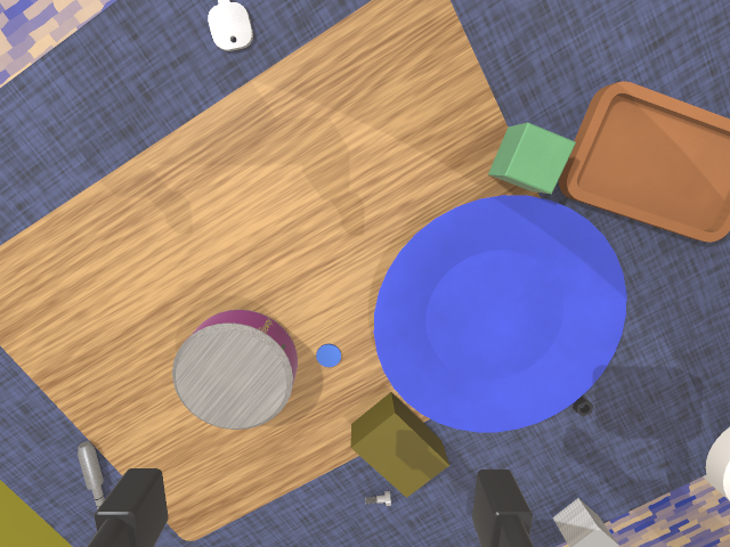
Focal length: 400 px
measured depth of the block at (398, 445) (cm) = 30.6
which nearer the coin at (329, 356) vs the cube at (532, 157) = cube
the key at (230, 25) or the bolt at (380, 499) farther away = bolt
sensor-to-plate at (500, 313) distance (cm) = 30.6
